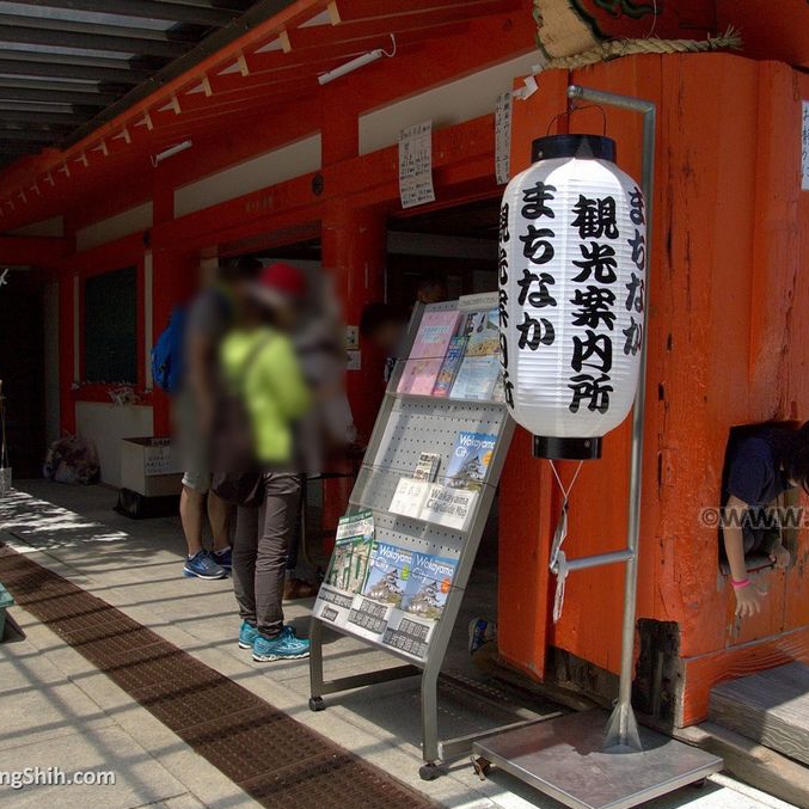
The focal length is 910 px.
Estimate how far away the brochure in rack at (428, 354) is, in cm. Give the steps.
Endpoints: (445, 303), (412, 395)
Physical span ≈ 45.0 cm
Span in pixels = sqrt((445 - 412)^2 + (395 - 303)^2) = 98 px
Distance = focal length * physical span / span in pixels = 910 * 45.0 / 98 = 417.9 cm
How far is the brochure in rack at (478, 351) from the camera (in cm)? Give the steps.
Endpoints: (496, 308), (467, 400)
Physical span ≈ 41.1 cm
Span in pixels = sqrt((496 - 467)^2 + (400 - 308)^2) = 96 px
Distance = focal length * physical span / span in pixels = 910 * 41.1 / 96 = 389.6 cm
